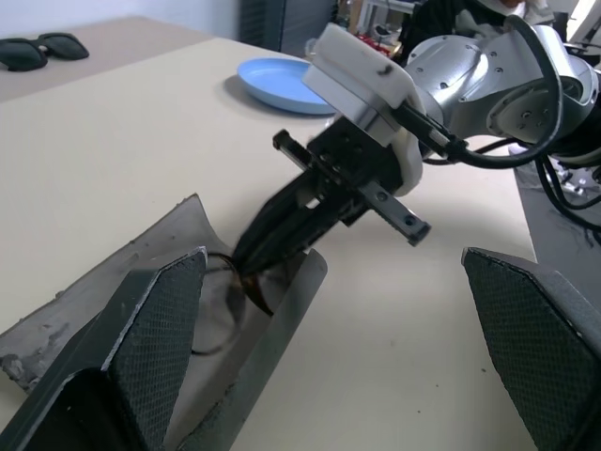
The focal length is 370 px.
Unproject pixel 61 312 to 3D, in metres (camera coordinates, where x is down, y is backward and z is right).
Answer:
(0.050, -0.213, -0.137)

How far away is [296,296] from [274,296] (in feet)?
0.06

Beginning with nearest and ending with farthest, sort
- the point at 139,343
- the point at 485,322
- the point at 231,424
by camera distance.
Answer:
the point at 139,343
the point at 485,322
the point at 231,424

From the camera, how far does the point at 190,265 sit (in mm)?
93

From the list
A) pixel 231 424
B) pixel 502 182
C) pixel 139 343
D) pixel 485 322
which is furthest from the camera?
pixel 502 182

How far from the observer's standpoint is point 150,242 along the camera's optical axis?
25.4 cm

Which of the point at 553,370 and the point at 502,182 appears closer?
the point at 553,370

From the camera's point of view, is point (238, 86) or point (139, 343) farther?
point (238, 86)

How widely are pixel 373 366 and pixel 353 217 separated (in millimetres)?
95

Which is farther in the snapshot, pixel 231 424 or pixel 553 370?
pixel 231 424

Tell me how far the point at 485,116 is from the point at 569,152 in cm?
8.3

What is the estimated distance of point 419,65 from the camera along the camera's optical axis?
0.24m

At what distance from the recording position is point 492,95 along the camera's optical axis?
8.93 inches

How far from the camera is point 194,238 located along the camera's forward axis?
26.8 cm

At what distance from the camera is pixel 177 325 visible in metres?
0.08

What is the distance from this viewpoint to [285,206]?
0.24m

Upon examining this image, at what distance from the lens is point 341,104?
0.17 meters

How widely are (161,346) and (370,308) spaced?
20.8cm

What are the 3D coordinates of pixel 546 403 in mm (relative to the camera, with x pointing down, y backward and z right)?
(33, -69, 46)

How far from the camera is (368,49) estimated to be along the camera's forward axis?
0.16 metres

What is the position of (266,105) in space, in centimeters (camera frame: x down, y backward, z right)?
(-17.1, -52.8, -4.7)

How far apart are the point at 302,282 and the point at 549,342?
0.19 meters

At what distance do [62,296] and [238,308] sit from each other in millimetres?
105
